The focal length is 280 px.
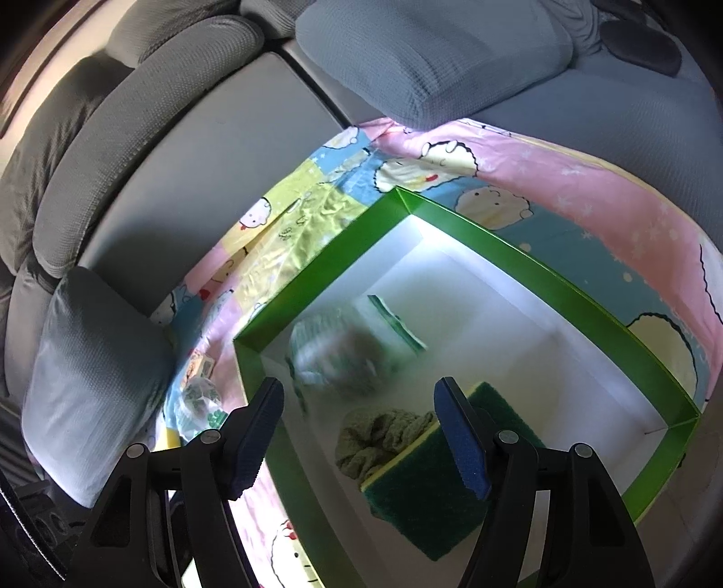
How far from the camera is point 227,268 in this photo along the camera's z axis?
0.535 meters

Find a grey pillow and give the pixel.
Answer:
(91,376)

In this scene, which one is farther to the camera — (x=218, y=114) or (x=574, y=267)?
(x=218, y=114)

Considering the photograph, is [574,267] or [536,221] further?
[536,221]

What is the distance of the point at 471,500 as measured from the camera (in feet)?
0.355

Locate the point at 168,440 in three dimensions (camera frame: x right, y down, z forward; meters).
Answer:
(-0.277, 0.190, 0.302)

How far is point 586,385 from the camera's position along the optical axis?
0.449ft

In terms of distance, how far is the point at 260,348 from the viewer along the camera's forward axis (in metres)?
0.251

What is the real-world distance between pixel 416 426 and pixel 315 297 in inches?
5.67

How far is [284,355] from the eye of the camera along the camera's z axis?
259 millimetres

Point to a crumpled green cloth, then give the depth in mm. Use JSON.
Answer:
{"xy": [380, 439], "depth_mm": 173}

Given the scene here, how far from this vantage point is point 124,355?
0.367 meters

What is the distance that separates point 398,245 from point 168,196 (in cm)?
49.5

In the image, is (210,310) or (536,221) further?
(210,310)

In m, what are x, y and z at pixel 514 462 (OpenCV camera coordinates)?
(0.044, 0.043, 0.061)

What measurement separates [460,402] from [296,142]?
22.30 inches

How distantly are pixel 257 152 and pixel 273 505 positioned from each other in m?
0.577

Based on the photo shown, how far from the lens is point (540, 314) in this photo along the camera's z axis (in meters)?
0.170

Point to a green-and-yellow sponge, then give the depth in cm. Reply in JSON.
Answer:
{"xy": [429, 493], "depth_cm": 11.4}

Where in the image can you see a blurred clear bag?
(335, 358)

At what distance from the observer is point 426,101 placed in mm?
333
